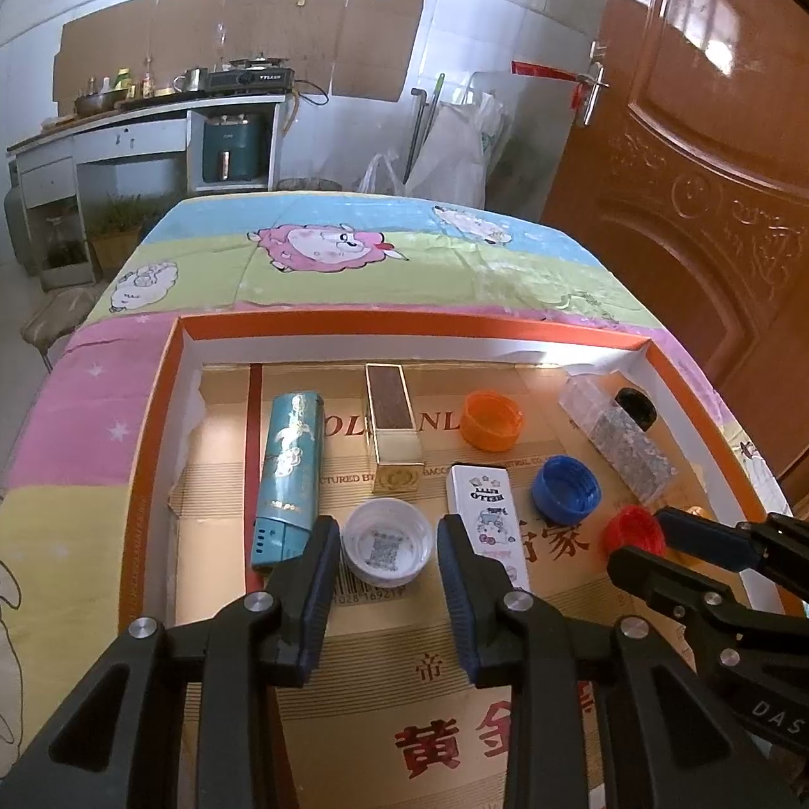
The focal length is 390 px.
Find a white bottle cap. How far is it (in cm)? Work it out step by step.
Position in the image: (387, 549)
Opposite edges: (388, 497), (388, 589)
Span in pixels = 589 - 497 = 92 px
True span ≈ 3.1 cm
Distance from the camera = focal length · true span / span in pixels = 390 · 3.1 / 92 = 13.1 cm
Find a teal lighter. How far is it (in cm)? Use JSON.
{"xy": [290, 465], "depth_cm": 13.9}
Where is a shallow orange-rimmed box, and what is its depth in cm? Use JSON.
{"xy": [396, 327], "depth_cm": 19.2}
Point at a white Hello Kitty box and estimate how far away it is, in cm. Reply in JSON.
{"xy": [488, 522], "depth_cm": 13.5}
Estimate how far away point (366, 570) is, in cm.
11.6
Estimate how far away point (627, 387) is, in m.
0.22
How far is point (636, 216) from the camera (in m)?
0.58
